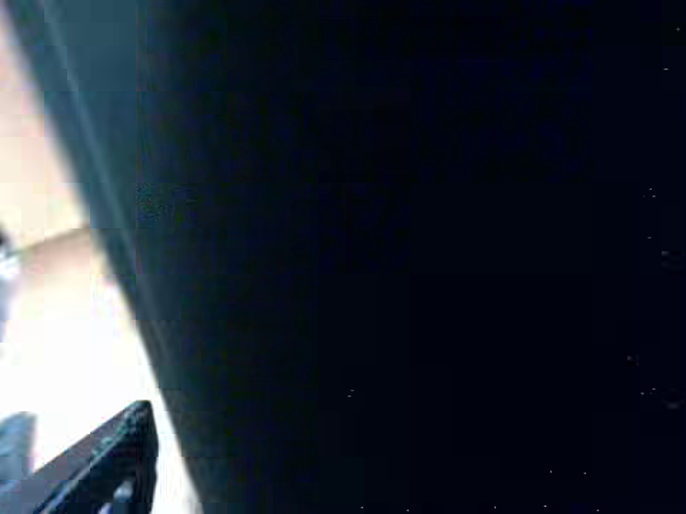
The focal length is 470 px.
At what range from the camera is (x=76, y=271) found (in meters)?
0.73

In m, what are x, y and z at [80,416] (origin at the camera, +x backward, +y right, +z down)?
(-0.525, -0.309, 0.188)

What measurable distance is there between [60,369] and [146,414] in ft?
2.00

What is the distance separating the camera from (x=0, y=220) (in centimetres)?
75.5

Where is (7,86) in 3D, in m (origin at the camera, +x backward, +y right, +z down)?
(-0.649, -0.497, -0.253)

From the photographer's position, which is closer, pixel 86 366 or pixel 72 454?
pixel 72 454

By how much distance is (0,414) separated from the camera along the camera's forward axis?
54.1 centimetres

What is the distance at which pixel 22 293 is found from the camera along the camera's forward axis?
71.3cm

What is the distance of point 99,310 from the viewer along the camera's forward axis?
2.140 feet

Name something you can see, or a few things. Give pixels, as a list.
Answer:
- black shirt (462,244)

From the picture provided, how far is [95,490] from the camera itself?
65mm

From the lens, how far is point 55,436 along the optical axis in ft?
1.67

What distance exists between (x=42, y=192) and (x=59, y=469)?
33.79 inches

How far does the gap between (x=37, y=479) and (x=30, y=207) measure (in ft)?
2.87

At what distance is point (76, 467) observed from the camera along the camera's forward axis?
0.207 ft
